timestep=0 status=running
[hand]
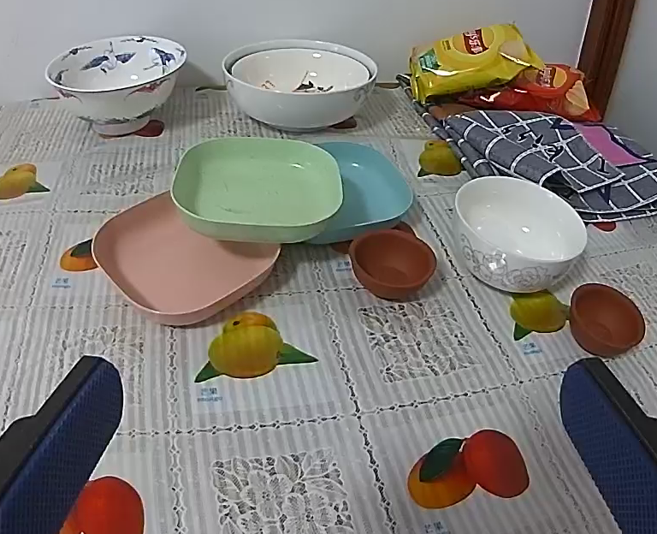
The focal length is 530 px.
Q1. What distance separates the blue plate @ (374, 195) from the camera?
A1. 52.0 centimeters

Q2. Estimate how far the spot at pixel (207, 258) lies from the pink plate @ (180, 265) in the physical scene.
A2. 2.4 centimeters

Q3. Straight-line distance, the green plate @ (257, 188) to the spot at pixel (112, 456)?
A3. 26.4 centimeters

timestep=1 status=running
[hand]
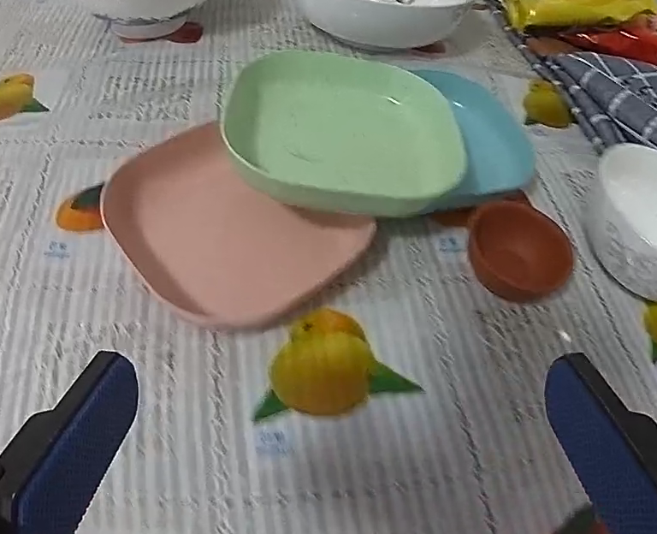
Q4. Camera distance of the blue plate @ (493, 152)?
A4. 37.6 centimeters

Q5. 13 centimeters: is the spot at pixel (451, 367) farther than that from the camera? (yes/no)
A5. Yes

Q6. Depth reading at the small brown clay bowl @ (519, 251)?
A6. 32.3 centimeters

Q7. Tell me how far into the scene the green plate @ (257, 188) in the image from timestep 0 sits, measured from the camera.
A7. 46.7 centimeters

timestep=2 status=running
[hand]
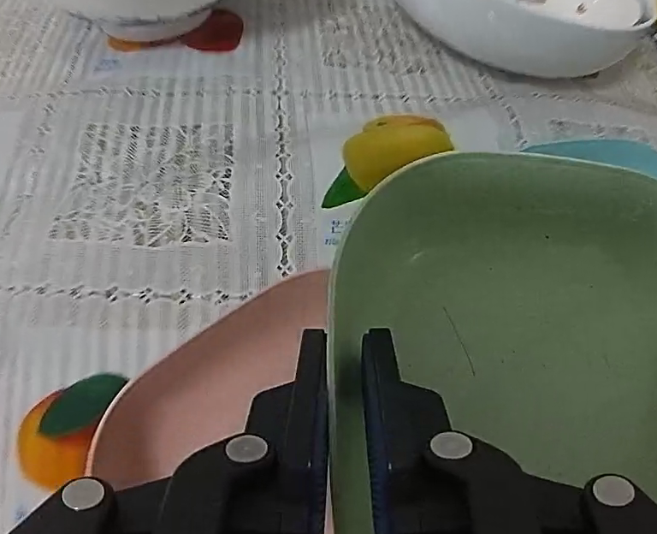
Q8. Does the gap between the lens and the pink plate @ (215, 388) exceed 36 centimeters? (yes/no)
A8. No

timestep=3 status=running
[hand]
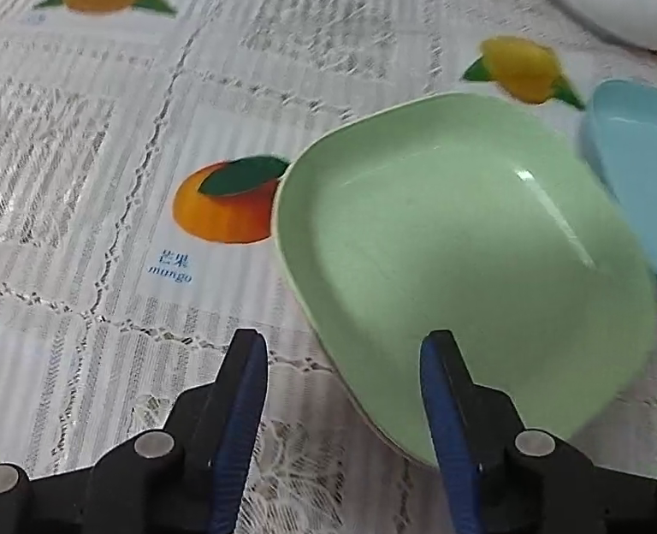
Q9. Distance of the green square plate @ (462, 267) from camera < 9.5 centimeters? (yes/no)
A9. No

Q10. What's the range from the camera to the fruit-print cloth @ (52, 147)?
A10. 20.6 centimeters

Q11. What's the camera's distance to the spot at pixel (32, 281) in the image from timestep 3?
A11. 18.2 centimeters

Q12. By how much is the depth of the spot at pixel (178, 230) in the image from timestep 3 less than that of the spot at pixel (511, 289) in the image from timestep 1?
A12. 8.5 centimeters

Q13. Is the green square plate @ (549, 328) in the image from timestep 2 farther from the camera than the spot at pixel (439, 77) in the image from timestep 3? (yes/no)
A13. No

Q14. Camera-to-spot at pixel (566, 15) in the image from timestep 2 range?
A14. 32.2 centimeters

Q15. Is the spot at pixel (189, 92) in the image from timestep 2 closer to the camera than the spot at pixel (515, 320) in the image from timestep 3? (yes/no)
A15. No

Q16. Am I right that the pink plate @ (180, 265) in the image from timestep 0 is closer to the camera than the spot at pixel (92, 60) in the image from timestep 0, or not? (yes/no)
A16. Yes

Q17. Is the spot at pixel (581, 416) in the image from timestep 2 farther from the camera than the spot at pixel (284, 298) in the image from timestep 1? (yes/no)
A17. No

